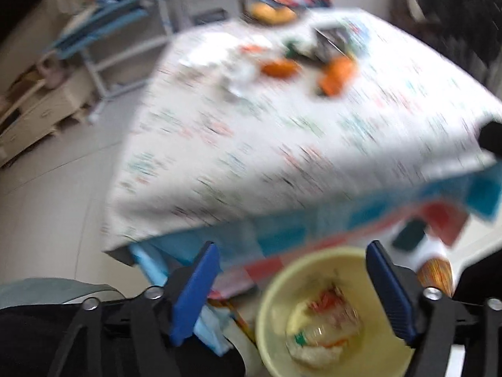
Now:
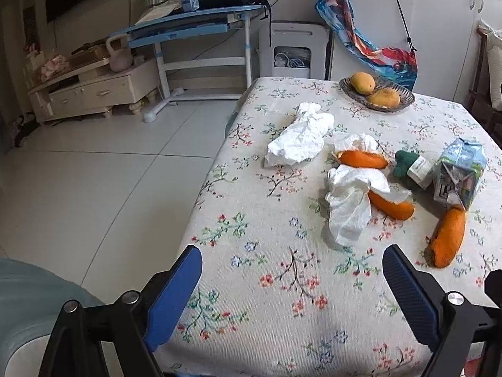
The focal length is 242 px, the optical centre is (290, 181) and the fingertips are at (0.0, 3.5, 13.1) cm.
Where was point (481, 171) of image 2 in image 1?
[350, 26]
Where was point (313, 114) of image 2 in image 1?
[214, 37]
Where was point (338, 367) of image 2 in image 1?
[252, 174]
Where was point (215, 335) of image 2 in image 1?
[151, 178]
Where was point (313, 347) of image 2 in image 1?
[226, 162]
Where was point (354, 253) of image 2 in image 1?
[252, 101]
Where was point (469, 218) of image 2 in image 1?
[362, 68]
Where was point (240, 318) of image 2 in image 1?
[169, 162]
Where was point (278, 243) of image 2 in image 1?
[193, 113]
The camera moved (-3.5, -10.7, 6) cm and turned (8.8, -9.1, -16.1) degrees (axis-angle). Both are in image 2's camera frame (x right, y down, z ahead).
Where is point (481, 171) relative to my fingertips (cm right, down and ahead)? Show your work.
Same point in image 1: (350, 26)
Lens distortion: too large to triangulate
Estimated depth ≈ 18.6 cm
Right of the camera ≈ 19.2 cm
Down from the camera ≈ -1.0 cm
From the fingertips = (right, down, depth) - fingertips = (19.2, -1.0, 18.6) - (0.0, 3.5, 13.1) = (19.2, -4.5, 5.5) cm
Is that point where the fingertips would close? no
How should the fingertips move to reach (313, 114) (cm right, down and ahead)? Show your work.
Same point in image 1: (214, 37)
Lens distortion: too large to triangulate
Estimated depth ≈ 28.8 cm
Right of the camera ≈ 2.8 cm
Down from the camera ≈ -8.2 cm
From the fingertips = (right, down, depth) - fingertips = (2.8, -8.2, 28.8) - (0.0, 3.5, 13.1) = (2.8, -11.7, 15.7) cm
Is that point where the fingertips would close? no
